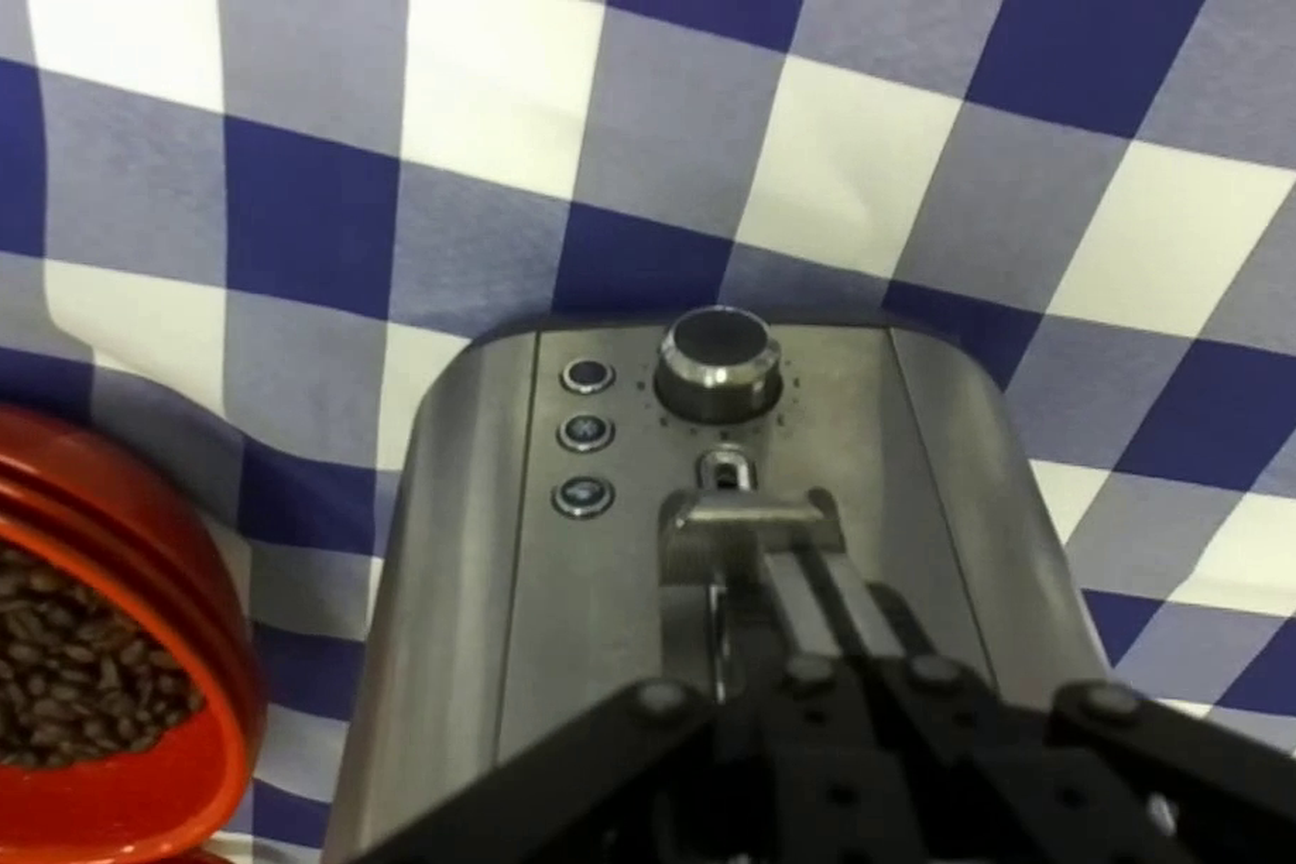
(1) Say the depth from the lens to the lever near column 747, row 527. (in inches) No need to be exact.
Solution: 7
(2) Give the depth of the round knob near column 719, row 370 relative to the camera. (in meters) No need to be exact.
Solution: 0.20
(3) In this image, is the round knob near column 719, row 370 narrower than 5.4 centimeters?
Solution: yes
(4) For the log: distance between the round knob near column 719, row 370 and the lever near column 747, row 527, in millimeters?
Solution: 44
